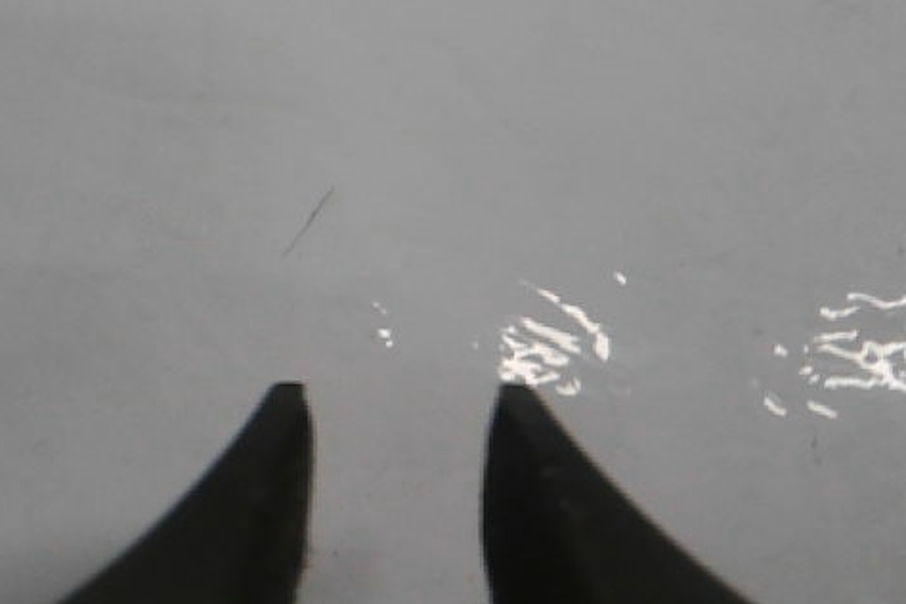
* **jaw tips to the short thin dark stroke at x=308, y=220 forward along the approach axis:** 8.4 cm
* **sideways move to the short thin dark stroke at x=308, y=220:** left 1.8 cm
